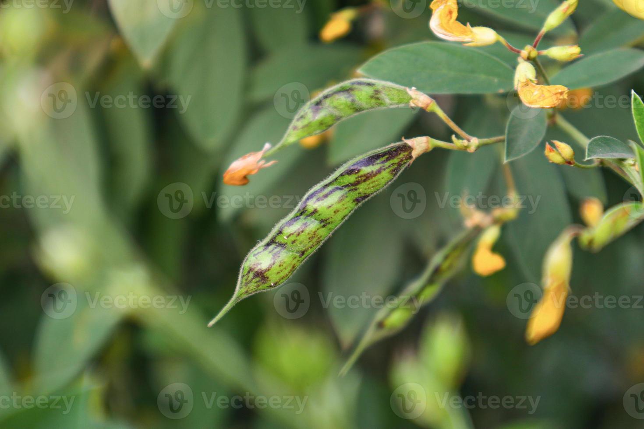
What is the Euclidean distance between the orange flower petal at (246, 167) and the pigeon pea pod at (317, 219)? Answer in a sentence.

The vector from the orange flower petal at (246, 167) to the pigeon pea pod at (317, 219) has a length of 0.026 meters.

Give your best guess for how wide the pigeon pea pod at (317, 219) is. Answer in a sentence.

The span of the pigeon pea pod at (317, 219) from edge to edge is 0.010 meters.

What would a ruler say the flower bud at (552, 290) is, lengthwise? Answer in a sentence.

Physically, the flower bud at (552, 290) is about 0.030 meters in length.

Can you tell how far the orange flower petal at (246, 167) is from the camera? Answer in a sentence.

From the viewpoint of this photo, the orange flower petal at (246, 167) is 0.215 meters away.

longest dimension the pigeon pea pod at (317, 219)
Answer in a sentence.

Taking its longest dimension, the pigeon pea pod at (317, 219) measures about 0.057 meters.

